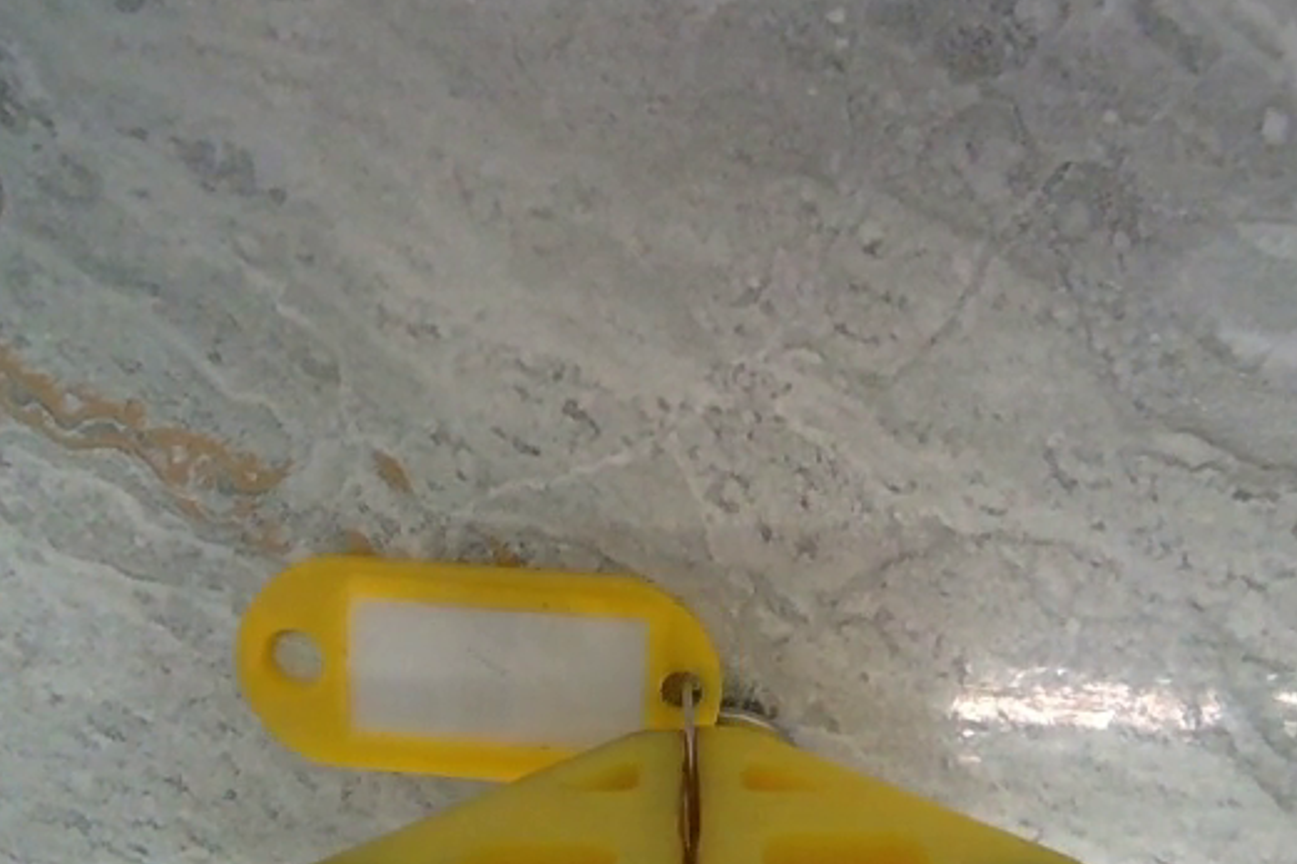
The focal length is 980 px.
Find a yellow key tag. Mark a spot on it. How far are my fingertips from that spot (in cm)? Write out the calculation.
Where the fingertips would meet: at (685, 782), depth ≈ 9.3 cm
Yellow key tag: at (474, 671), depth ≈ 9.9 cm
Forward = object depth - fingertip depth = 9.9 - 9.3 = 0.6 cm
Right of the fingertips ≈ -2.1 cm
Down from the fingertips ≈ -0.9 cm
Straight-line distance = √(forward² + right² + down²) = √(0.6² + (-2.1)² + (-0.9)²) = 2.4 cm
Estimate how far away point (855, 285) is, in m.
0.091
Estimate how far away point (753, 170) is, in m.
0.090
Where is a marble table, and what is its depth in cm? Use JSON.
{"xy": [860, 190], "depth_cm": 9.0}
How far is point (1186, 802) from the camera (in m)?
0.100
